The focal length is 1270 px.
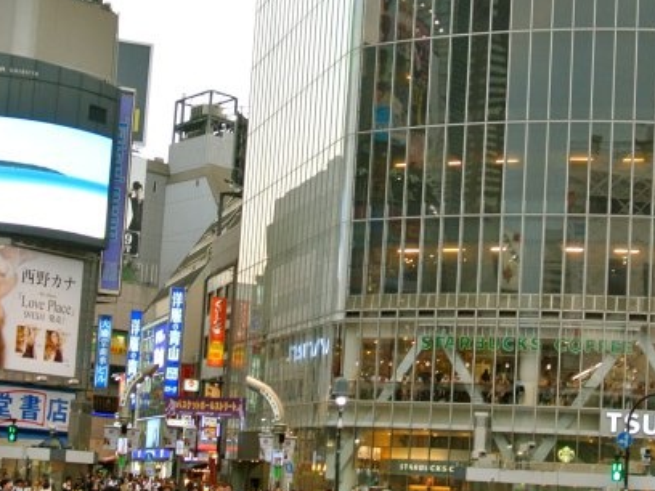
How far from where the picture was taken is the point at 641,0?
55497 millimetres

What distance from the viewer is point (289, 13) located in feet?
238

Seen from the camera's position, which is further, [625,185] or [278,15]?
[278,15]

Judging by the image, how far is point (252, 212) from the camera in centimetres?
7576

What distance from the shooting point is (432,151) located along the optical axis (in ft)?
188

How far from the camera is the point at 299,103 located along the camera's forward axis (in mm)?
68504

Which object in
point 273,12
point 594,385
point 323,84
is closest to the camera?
point 594,385

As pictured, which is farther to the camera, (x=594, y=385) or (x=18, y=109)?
(x=18, y=109)

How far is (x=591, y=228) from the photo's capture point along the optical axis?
54.5 m

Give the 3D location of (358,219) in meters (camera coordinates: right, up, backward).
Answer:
(1.45, 1.19, -58.86)

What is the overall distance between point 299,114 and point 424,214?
542 inches

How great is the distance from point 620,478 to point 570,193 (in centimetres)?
1708

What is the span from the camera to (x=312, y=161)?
64912 millimetres

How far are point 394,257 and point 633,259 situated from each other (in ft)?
34.7

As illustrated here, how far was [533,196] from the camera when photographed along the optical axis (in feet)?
181

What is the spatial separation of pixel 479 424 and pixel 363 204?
12321 millimetres

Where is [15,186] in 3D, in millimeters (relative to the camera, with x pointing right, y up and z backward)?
(-15678, 2889, -64984)

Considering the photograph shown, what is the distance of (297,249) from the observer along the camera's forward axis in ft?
217

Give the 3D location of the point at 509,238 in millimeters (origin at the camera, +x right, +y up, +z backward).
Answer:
(7879, 295, -55153)

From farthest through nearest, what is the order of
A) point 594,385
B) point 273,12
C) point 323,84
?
point 273,12
point 323,84
point 594,385

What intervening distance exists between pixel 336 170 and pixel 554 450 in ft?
56.4

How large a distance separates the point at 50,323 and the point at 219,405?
25.6m

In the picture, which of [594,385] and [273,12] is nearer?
[594,385]
